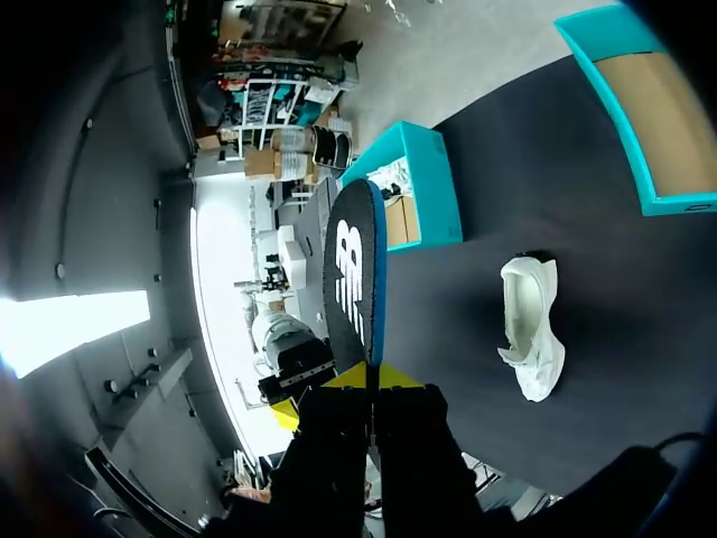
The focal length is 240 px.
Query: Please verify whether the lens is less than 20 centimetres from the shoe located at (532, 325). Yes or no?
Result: no
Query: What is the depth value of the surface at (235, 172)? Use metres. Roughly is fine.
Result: 3.86 metres
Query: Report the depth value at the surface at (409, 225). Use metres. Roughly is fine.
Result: 0.70 metres
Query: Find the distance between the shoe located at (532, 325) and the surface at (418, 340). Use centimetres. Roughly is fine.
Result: 45 centimetres
